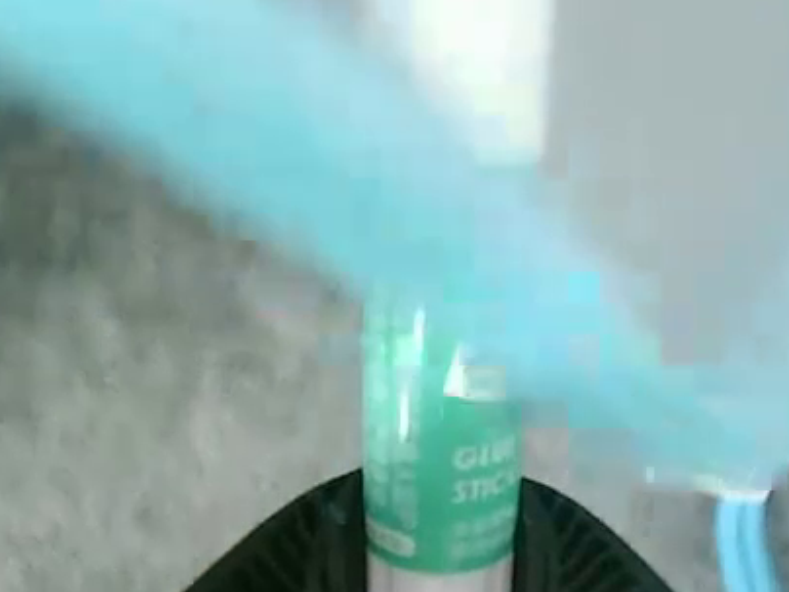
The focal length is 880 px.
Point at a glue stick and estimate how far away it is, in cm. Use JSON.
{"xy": [440, 522], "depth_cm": 11.4}
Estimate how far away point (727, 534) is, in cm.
20.5
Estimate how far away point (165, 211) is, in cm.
17.5
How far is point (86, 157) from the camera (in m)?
0.170
